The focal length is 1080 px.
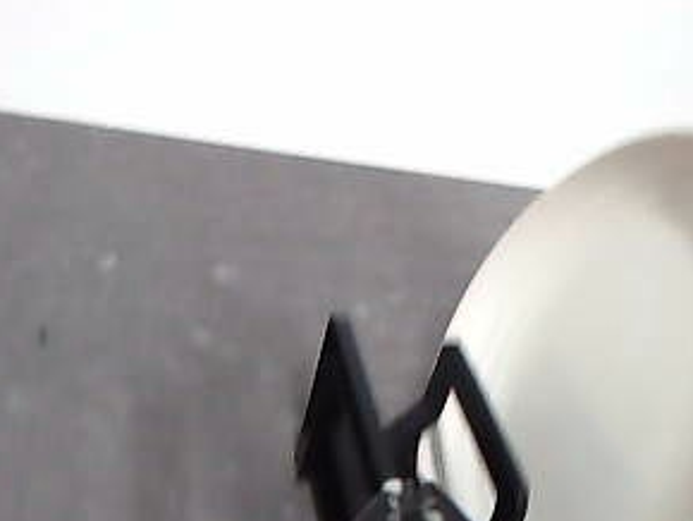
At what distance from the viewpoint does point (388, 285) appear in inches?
25.92

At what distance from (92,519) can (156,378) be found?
0.338 ft

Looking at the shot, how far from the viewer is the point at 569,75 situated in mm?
825

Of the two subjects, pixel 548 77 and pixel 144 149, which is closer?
pixel 144 149

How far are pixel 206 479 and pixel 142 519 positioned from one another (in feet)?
0.125

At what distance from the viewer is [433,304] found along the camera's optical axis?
0.649 metres

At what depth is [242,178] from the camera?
750 mm

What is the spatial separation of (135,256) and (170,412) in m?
0.146

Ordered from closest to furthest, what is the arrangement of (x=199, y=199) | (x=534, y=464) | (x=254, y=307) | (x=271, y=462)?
(x=534, y=464), (x=271, y=462), (x=254, y=307), (x=199, y=199)

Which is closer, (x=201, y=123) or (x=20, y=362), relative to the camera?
(x=20, y=362)

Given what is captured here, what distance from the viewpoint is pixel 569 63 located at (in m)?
0.820

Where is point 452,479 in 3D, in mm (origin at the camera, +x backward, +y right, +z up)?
(-469, 46, -96)

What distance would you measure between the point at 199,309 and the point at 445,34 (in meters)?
0.320

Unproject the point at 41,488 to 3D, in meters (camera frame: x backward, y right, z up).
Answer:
(-0.438, -0.121, -0.091)

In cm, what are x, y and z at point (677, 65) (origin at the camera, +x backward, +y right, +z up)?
(-83.6, 25.7, 15.2)

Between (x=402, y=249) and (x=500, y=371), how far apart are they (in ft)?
0.737

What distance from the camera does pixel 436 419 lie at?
0.473m

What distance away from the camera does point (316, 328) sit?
1.952ft

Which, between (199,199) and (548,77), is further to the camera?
(548,77)

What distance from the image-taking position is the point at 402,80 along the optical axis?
803 mm

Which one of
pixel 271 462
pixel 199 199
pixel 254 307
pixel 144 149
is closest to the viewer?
pixel 271 462

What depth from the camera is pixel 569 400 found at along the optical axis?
0.452m

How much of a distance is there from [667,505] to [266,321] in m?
0.271
